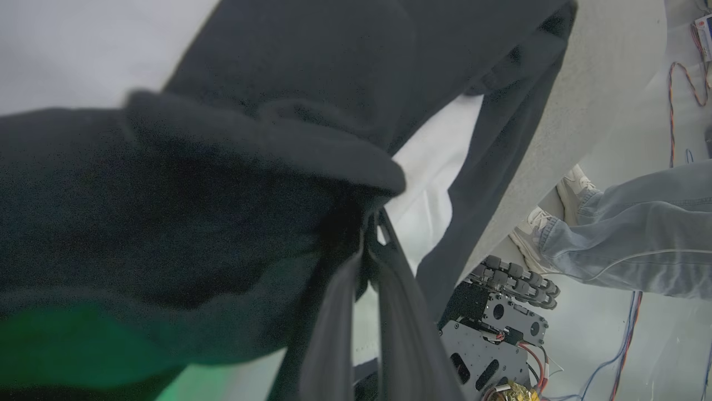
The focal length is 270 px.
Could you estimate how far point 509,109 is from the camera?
0.543 ft

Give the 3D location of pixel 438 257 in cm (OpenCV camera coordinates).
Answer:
(5.3, 4.2, 17.0)

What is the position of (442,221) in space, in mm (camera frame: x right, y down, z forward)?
(50, 17, 152)

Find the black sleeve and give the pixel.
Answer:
(250, 138)

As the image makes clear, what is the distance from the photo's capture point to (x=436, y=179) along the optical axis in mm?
148

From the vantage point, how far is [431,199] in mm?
147

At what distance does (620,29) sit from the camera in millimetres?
241

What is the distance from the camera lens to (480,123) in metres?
0.160

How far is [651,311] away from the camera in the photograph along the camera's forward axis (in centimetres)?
109.8

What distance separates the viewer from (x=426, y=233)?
15.0 cm

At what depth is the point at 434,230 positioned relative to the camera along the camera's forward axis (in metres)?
0.151
